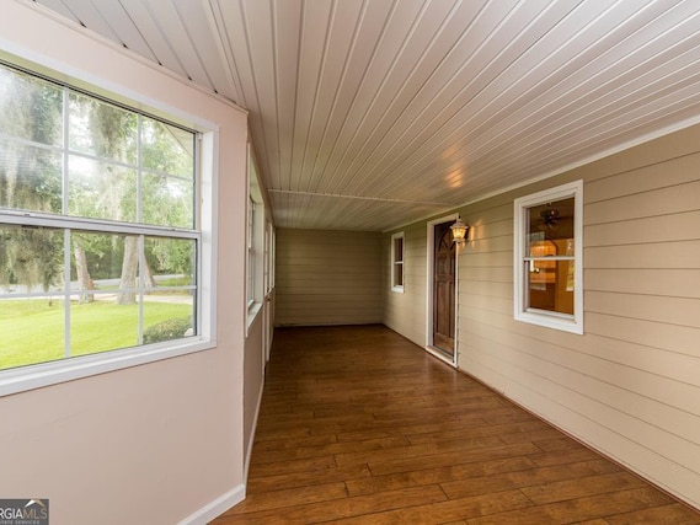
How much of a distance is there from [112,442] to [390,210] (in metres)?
4.25

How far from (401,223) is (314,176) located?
332cm

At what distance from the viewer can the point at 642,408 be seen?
197 centimetres

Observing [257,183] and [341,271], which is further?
[341,271]

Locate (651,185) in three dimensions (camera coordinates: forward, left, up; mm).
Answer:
(1924, -2036, 523)

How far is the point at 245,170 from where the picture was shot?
6.02 feet

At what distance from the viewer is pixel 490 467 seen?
2.06m

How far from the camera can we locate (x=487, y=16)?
104 centimetres

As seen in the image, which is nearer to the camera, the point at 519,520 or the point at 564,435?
the point at 519,520

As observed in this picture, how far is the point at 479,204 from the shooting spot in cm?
378

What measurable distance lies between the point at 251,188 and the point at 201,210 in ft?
3.79

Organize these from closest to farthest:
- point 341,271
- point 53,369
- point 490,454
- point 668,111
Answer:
1. point 53,369
2. point 668,111
3. point 490,454
4. point 341,271

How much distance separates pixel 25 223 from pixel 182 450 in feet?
3.99

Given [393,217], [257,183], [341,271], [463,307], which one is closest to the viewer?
[257,183]

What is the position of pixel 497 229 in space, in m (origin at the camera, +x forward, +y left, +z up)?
(3.42, -1.73, 0.39)

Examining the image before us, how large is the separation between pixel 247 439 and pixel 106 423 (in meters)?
1.07

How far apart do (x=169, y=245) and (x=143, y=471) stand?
1058mm

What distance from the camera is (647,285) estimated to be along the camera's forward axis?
6.38 ft

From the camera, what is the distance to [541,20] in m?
1.05

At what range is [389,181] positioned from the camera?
318 centimetres

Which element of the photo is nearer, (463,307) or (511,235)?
(511,235)

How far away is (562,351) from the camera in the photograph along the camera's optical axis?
2573mm

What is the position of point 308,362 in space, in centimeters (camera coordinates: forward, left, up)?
(450, 60, -148)
